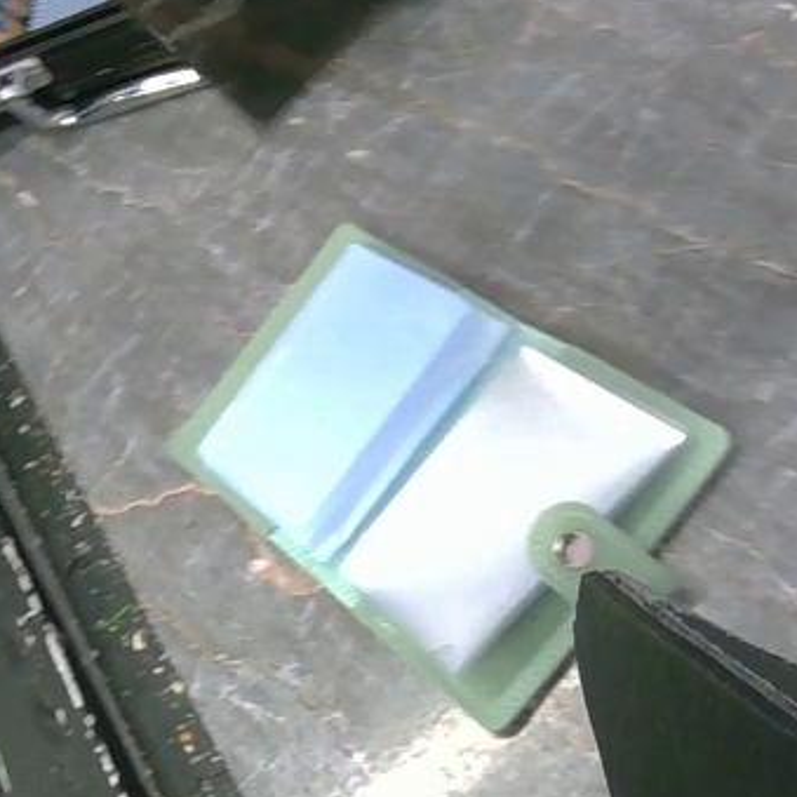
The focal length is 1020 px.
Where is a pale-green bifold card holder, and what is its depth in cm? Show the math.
Pixel: (450, 461)
Edge pixels: (351, 609), (561, 341)
Apparent span = √((561 - 351)² + (609 - 341)²) = 340 px
Physical span ≈ 10.3 cm
Depth = focal length · physical span / apparent span = 1020 · 10.3 / 340 = 30.9 cm
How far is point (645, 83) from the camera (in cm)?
33.2
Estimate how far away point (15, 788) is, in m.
0.348
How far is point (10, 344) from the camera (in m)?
0.435
